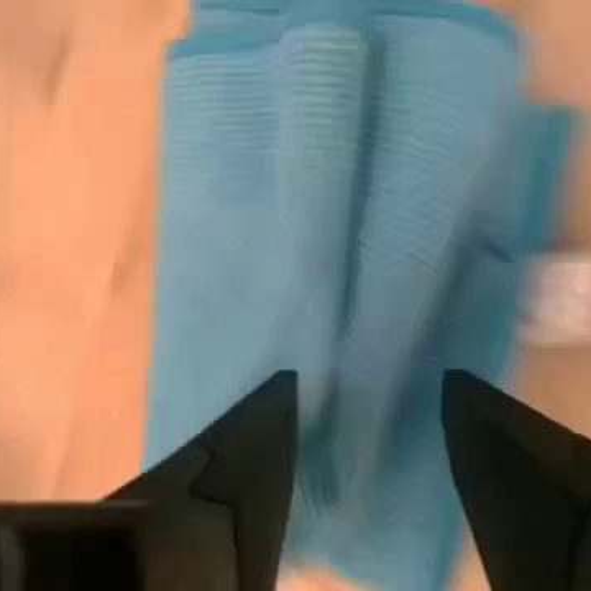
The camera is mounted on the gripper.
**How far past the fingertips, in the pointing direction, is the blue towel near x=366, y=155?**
About 0.025 m, forward only.

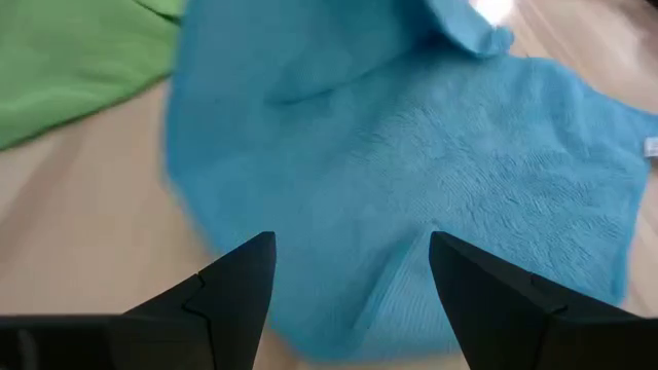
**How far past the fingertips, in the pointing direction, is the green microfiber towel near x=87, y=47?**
About 0.130 m, forward only.

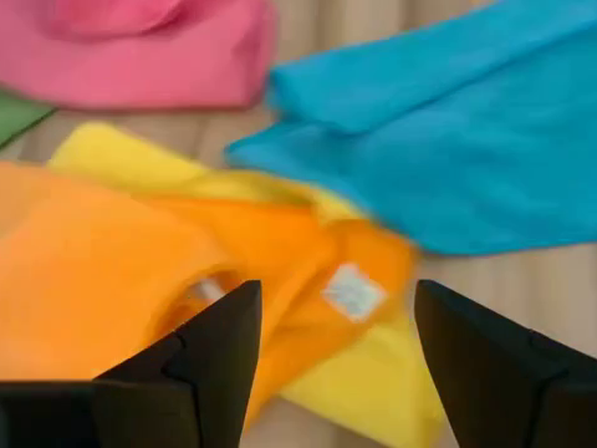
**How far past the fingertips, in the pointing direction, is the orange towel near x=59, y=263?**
About 0.102 m, forward only.

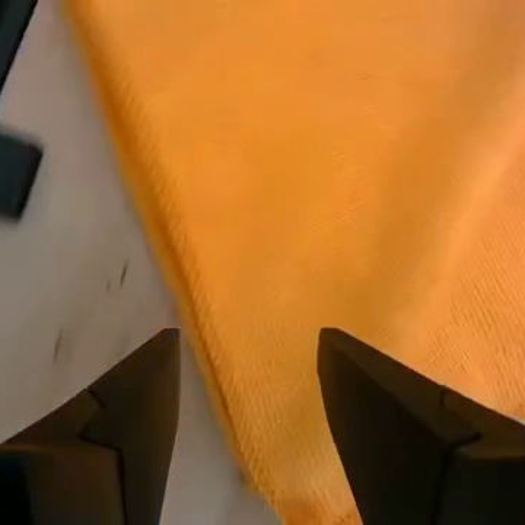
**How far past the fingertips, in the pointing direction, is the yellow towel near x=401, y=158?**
About 0.072 m, forward only.

